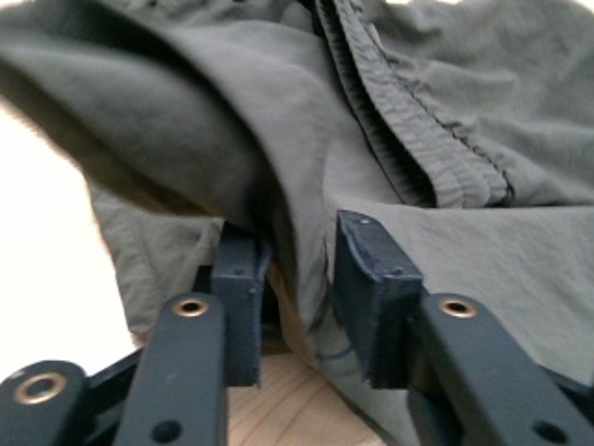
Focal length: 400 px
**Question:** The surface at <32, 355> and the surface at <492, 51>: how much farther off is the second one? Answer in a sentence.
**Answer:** Taking the surface at <32, 355> as the reference, the surface at <492, 51> is farther away by 13.3 cm.

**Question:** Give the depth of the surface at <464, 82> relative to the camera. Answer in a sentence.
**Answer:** The z-distance from the camera to the surface at <464, 82> is 26.0 cm.

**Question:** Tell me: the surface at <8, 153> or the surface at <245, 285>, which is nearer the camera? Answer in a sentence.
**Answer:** Of the surface at <8, 153> and the surface at <245, 285>, the shallower in depth is the surface at <245, 285>.

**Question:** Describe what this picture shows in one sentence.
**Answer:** A black two-fingered gripper is closing around a fold of dark greyish-green fabric that lies on a light wood-grained surface.

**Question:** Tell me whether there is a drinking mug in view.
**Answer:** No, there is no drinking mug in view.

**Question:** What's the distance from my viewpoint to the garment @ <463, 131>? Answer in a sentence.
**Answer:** The photo places the garment @ <463, 131> at a depth of 24.2 cm.

